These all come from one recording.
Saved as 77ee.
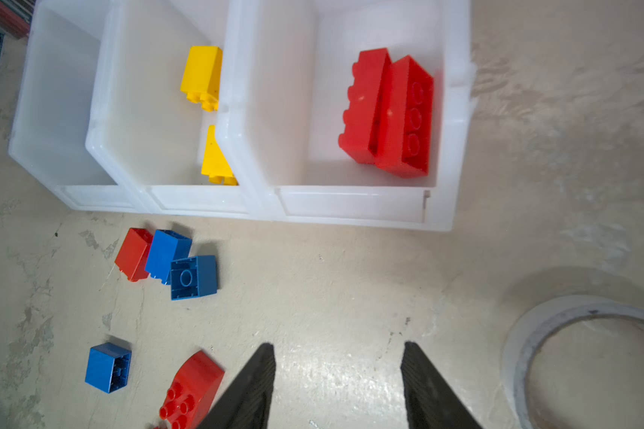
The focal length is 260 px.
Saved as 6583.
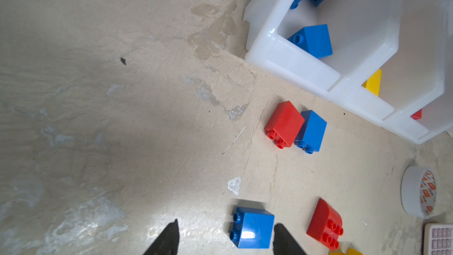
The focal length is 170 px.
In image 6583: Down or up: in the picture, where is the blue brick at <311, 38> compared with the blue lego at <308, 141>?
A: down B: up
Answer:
B
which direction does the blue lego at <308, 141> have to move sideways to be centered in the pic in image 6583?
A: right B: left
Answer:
B
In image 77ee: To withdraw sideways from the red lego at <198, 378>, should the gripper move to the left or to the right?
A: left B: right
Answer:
B
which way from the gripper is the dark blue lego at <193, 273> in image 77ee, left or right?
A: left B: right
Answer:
A
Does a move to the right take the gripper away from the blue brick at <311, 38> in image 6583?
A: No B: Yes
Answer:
A
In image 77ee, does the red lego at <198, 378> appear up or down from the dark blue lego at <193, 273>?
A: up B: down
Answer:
B
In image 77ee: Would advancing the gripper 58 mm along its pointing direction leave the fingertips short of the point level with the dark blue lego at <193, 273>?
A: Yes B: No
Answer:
A
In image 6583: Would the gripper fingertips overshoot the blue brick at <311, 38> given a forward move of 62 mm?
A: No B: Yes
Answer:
A
